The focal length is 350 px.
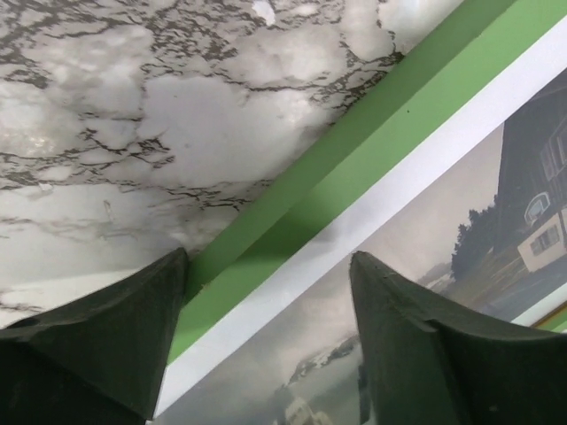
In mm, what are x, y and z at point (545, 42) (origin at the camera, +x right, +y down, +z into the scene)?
(108, -72, 143)

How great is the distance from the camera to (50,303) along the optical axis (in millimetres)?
143

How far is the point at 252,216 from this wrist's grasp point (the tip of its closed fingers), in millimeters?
22

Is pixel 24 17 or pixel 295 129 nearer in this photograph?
pixel 24 17

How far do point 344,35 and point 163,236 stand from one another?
0.10 metres

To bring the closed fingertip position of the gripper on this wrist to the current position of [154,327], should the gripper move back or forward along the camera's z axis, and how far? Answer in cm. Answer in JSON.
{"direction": "back", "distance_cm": 3.9}

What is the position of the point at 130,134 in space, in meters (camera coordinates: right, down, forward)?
(-0.051, -0.027, 0.113)

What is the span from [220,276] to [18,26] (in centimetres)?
9.9

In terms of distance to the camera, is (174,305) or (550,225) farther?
(550,225)

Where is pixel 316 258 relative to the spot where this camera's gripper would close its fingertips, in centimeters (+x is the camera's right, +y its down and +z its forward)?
(2.2, 0.3, 2.8)

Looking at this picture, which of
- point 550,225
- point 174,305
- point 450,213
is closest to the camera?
point 174,305

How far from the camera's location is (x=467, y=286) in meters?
0.25

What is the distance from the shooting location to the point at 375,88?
13.0 cm

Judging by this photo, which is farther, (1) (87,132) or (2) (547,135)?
(2) (547,135)

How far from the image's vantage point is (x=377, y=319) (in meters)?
0.11

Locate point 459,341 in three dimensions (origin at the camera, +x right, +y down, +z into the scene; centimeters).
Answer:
(3.1, 2.2, 6.1)

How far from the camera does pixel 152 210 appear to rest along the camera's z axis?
0.435 ft

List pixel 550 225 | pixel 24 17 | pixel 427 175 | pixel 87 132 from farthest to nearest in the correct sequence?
pixel 550 225 → pixel 427 175 → pixel 87 132 → pixel 24 17

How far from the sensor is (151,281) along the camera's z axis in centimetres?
10.8

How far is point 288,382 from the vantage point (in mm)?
250

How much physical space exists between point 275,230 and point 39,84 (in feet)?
0.28

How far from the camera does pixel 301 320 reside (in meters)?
0.21

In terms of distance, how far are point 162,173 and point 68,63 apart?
43mm

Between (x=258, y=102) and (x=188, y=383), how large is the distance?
0.17 meters

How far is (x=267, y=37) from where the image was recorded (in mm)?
109

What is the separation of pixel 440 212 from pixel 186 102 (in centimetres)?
14.3

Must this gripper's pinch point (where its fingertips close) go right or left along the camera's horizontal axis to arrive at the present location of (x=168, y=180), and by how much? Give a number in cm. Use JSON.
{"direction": "left", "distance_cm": 3.7}
